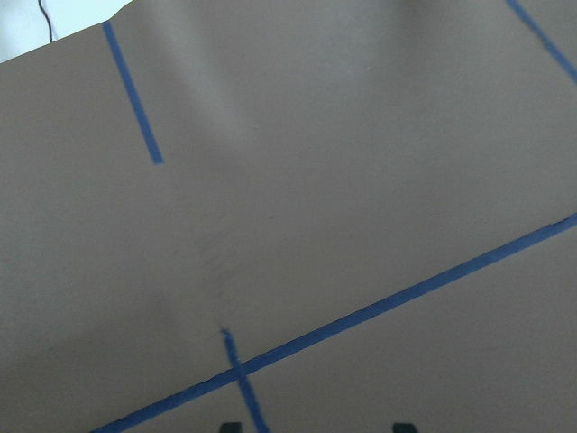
Estimate the camera's range to the spot at (212, 246). Answer in cm. Use a full sentence. The distance between the camera and the spot at (212, 246) comes out to 37.5 centimetres.
Compare the depth of the spot at (272, 360) and the spot at (24, 122). Which is farther? Use a full sentence. Given the spot at (272, 360) and the spot at (24, 122), the farther one from the lens is the spot at (24, 122).
Camera-to-spot at (548, 323) range, in cm? Use a full sentence. In camera coordinates, the spot at (548, 323) has a depth of 33.3 centimetres.
Between the spot at (244, 334) and the spot at (255, 262), how far is it, in cm? Use a full sentence. The Euclidean distance from the spot at (255, 262) to the spot at (244, 334) measures 6.1 centimetres.
Need depth of the spot at (487, 202) from the camera. Answer in cm. Use a full sentence. The depth at the spot at (487, 202) is 36.7 centimetres.
Not the pixel distance, the real one: how far is the spot at (548, 323) from the spot at (24, 122), in cm? Reply in plain English. Straight-line distance, the spot at (548, 323) to the spot at (24, 122): 52.2 centimetres.
How far into the scene is the spot at (244, 334), counting from the camera, in cm? Use a full sentence. The spot at (244, 334) is at a depth of 35.0 centimetres.
What distance separates the spot at (255, 262) from the camera, in cm? Use a full sentence. The estimated depth of the spot at (255, 262) from the camera is 36.7 centimetres.
